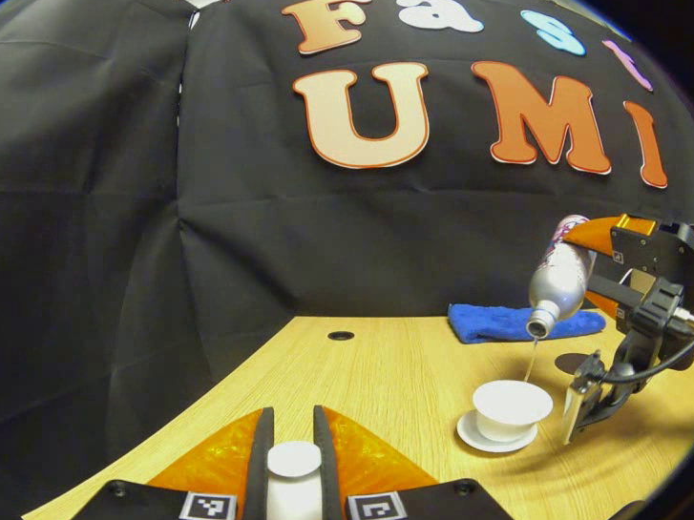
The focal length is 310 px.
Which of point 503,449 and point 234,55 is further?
point 234,55

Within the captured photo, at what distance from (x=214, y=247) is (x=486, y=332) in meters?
0.639

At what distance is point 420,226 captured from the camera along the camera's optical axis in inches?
26.97

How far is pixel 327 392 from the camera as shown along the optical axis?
0.380m

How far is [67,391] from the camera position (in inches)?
11.10

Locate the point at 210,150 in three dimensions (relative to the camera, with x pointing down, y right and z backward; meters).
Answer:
(-0.318, -0.322, -0.657)

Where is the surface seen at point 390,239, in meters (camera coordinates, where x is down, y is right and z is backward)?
(-0.055, 0.103, -0.702)

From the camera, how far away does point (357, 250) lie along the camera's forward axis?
2.349 ft

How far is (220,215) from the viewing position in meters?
0.675

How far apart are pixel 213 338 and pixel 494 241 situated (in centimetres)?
74.6

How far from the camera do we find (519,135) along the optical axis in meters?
0.575

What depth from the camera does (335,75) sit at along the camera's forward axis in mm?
638

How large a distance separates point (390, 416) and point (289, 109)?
74.8 centimetres

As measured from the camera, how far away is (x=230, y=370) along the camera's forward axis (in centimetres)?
72.8

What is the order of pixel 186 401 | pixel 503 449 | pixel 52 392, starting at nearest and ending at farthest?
pixel 503 449 < pixel 52 392 < pixel 186 401

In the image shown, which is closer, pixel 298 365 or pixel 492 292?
pixel 298 365

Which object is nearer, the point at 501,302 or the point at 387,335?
the point at 387,335

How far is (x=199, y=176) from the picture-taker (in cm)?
65.7

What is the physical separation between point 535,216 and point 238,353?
2.760 ft

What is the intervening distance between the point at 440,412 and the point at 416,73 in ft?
2.504

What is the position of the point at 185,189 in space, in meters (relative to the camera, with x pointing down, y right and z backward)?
(-0.205, -0.384, -0.653)

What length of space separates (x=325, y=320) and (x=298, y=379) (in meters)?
0.312

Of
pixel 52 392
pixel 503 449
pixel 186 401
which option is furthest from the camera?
pixel 186 401
